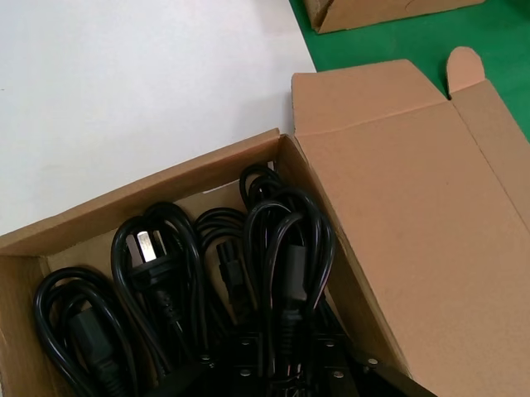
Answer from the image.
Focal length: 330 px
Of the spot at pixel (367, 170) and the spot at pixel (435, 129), the spot at pixel (367, 170) is higher.
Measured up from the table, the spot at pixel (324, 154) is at five centimetres.
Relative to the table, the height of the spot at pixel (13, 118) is zero centimetres.
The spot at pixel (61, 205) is zero centimetres above the table.
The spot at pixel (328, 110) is four centimetres above the table.
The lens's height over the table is twenty-four centimetres.
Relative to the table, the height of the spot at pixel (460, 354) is five centimetres.
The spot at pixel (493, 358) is five centimetres above the table.
